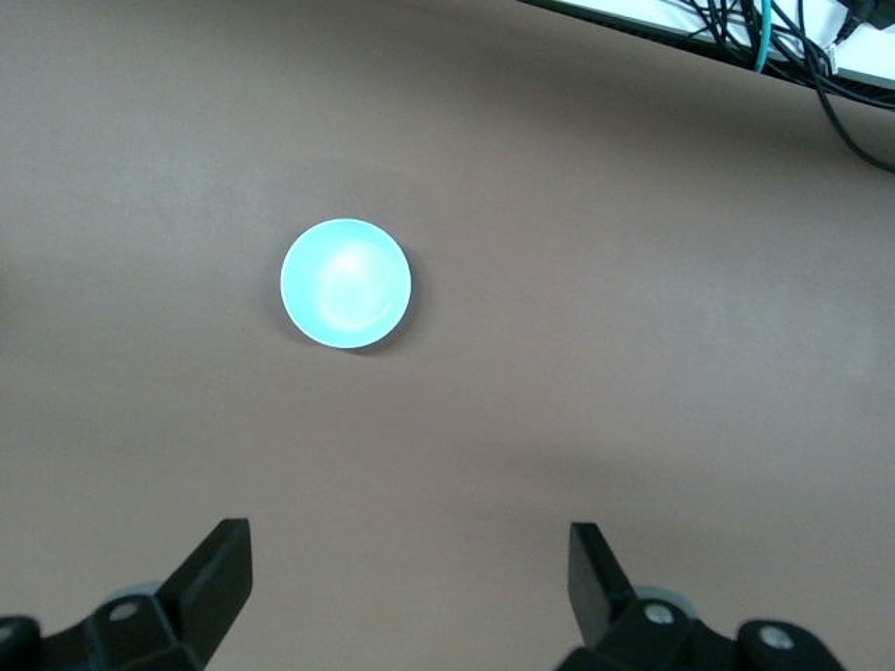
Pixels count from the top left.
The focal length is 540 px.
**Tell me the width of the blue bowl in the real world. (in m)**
About 0.120m.

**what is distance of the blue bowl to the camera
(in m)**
Around 0.532m.

